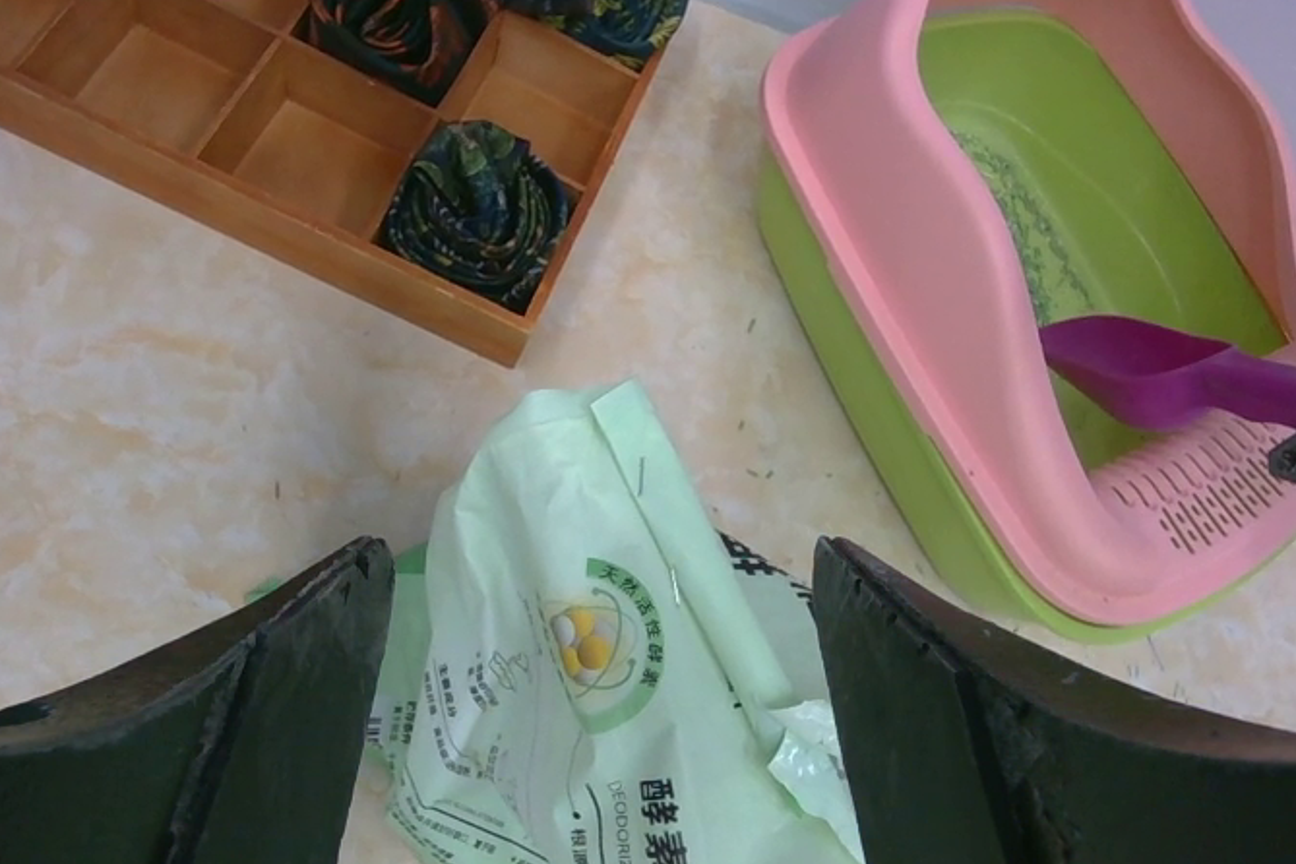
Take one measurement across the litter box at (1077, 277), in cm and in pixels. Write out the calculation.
True size ≈ 27.6 cm
Endpoints: (839, 394), (1293, 172)
Size in pixels = √((1293 - 839)² + (394 - 172)²) = 505 px
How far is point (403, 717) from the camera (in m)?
0.320
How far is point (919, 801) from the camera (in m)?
0.100
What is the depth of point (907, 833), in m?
0.104
